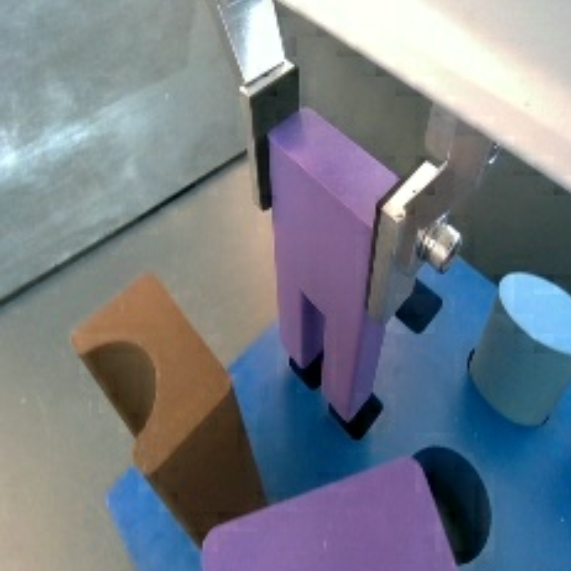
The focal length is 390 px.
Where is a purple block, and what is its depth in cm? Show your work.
Pixel: (367, 549)
Edges: (203, 545), (448, 545)
Apparent size = 448 - 203 = 245 px
True size ~ 5.3 cm
Distance from the camera = focal length * true size / apparent size = 390 * 5.3 / 245 = 8.4 cm
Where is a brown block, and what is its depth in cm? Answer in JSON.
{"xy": [174, 396], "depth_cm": 10.4}
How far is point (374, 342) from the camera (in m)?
0.162
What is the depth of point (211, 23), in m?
0.401
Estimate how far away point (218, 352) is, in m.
0.295
